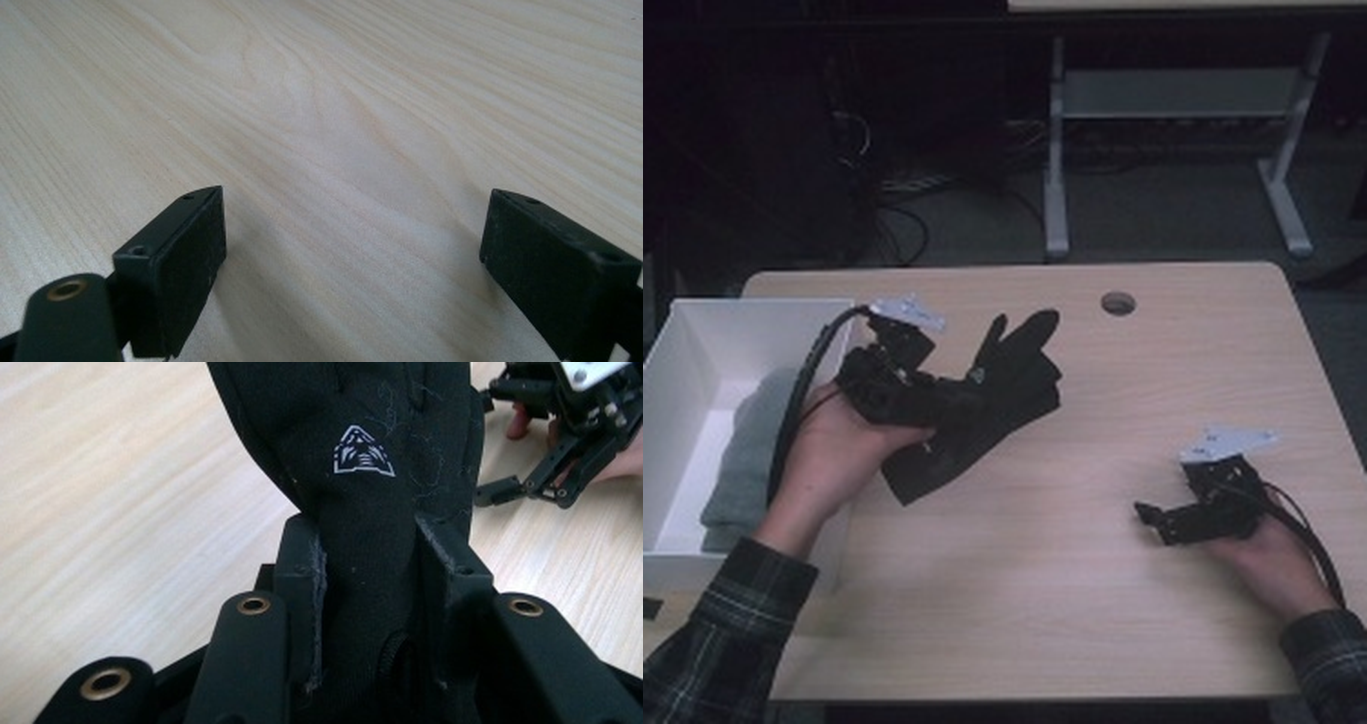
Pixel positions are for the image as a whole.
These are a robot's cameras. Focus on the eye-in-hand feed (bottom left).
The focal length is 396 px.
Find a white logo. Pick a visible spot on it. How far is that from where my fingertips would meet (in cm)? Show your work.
Where the fingertips would meet: pixel (364, 545), depth ≈ 11.4 cm
White logo: pixel (364, 453), depth ≈ 9.3 cm
Forward = object depth - fingertip depth = 9.3 - 11.4 = -2.1 cm
Right of the fingertips ≈ -0.2 cm
Down from the fingertips ≈ -2.3 cm
Straight-line distance = √(forward² + right² + down²) = √((-2.1)² + (-0.2)² + (-2.3)²) = 3.1 cm
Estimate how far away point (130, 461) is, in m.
0.30
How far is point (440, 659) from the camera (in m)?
0.08
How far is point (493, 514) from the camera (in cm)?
32.6
